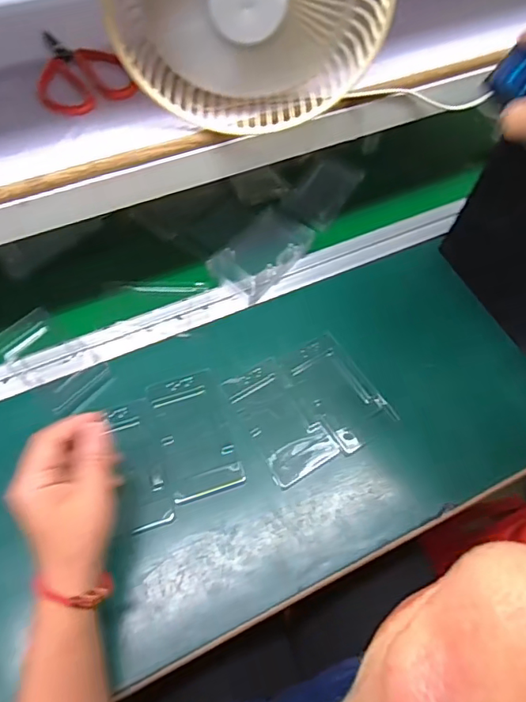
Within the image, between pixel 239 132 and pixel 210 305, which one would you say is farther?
pixel 210 305

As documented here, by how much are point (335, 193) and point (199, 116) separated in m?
0.31

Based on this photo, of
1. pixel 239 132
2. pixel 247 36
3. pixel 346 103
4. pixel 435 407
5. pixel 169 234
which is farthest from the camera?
pixel 169 234

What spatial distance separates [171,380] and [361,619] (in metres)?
0.41

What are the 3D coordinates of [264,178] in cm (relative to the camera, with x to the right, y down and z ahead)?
(0.2, -23.9, 69.1)

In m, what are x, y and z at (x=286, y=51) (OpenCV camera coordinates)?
(0.019, -0.240, 0.393)

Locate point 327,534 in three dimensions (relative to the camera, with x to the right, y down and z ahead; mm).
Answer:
(61, 175, 499)

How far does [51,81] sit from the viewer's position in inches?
17.24

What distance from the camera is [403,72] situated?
0.78 meters

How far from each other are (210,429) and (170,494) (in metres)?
0.07

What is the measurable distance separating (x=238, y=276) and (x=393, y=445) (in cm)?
26.3

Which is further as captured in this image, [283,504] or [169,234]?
[169,234]

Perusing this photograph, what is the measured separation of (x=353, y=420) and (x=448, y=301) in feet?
0.66

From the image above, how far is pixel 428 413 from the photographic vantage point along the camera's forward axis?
1.829 feet

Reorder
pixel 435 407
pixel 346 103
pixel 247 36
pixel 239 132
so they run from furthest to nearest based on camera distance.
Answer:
pixel 435 407 > pixel 346 103 > pixel 239 132 > pixel 247 36

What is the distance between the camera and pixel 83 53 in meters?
0.46

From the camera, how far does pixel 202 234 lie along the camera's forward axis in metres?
0.66

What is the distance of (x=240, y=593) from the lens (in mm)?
470

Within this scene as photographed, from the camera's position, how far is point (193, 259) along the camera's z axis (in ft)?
2.13

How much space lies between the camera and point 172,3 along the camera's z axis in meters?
0.36

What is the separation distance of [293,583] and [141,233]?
45.3 cm

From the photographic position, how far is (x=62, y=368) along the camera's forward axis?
560mm

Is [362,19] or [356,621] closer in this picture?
[362,19]
